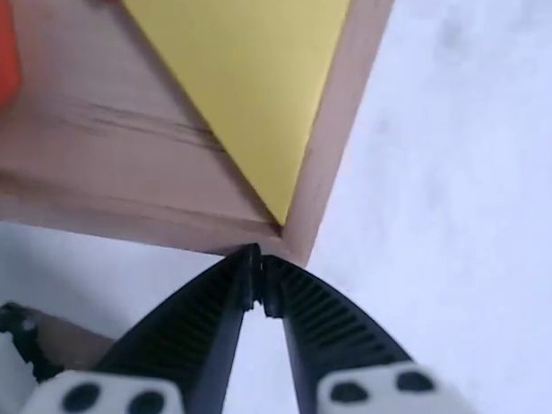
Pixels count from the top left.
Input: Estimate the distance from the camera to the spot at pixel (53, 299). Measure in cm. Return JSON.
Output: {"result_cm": 14.0}
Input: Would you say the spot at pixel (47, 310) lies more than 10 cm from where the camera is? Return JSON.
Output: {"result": true}
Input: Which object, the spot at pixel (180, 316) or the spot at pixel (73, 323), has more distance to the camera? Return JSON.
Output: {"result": "spot at pixel (73, 323)"}
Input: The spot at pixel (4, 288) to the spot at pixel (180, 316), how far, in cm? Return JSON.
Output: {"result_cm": 8.1}
